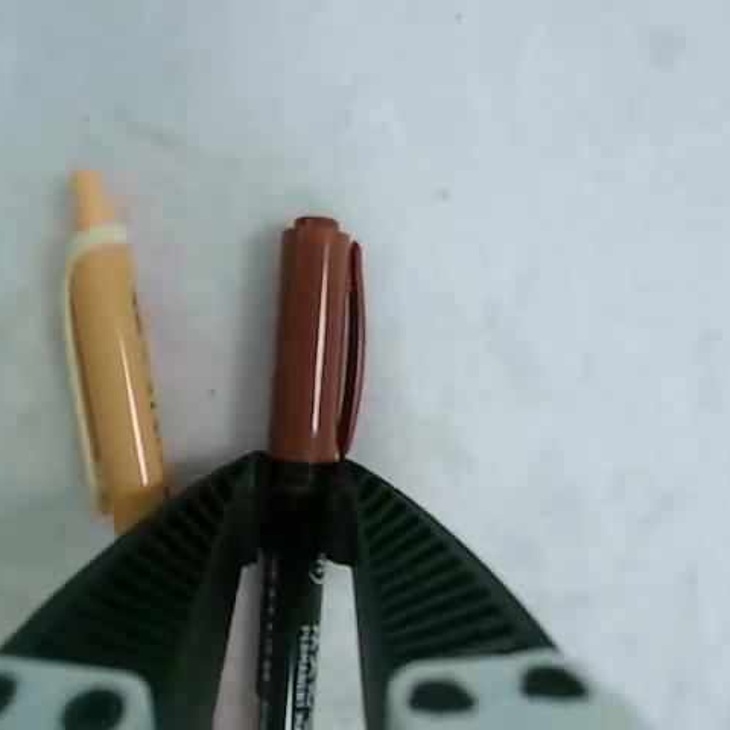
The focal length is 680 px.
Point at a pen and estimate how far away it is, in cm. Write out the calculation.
Location: (104, 326)
Edges: (68, 357), (144, 344)
Size in the image = √((144 − 68)² + (357 − 344)²) = 77 px
Actual size ≈ 1.4 cm
Distance from the camera = focal length × actual size / size in the image = 680 × 1.4 / 77 = 12.4 cm
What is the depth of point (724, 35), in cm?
13.8
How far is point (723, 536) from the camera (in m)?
0.14
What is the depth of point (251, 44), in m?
0.13
